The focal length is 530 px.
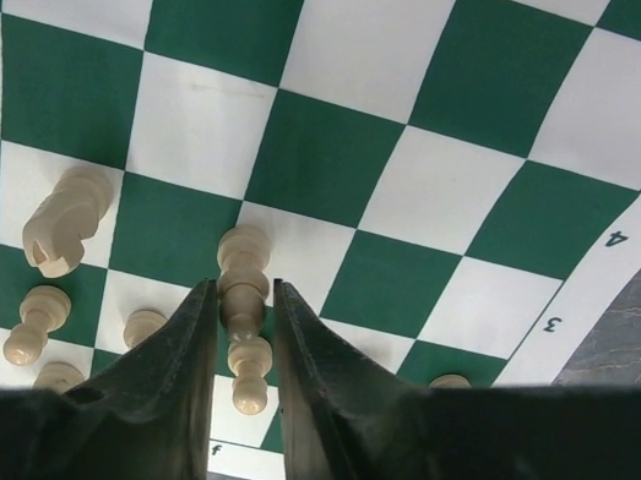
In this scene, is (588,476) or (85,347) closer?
(588,476)

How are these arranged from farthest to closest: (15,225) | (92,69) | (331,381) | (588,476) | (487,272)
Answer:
(487,272) → (15,225) → (92,69) → (331,381) → (588,476)

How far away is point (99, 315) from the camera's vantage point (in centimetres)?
17.8

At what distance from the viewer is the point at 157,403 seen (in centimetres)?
6.7

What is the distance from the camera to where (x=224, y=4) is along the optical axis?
13.0 centimetres

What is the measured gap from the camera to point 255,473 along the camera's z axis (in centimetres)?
22.9

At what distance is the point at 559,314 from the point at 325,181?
98 mm

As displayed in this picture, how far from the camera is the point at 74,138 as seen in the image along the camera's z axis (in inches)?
5.68

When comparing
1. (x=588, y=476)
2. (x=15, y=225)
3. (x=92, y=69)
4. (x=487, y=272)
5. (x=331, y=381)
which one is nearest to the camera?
(x=588, y=476)

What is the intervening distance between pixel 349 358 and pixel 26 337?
0.371 ft

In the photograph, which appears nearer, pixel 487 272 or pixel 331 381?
pixel 331 381

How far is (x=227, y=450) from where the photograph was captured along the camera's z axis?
22.0 centimetres

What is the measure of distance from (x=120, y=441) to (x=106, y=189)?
123 millimetres

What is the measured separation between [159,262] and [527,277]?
0.122 m

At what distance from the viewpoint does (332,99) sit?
0.479 ft

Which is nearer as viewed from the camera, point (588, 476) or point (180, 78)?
point (588, 476)

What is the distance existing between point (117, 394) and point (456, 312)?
0.464 feet

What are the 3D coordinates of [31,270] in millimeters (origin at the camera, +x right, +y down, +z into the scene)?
(-97, 10, 166)

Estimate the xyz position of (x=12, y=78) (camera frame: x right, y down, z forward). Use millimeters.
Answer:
(-84, -44, 134)

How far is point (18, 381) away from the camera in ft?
0.623

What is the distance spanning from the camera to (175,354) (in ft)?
0.296

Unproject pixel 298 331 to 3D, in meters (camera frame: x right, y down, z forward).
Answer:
(-0.005, 0.018, 0.104)
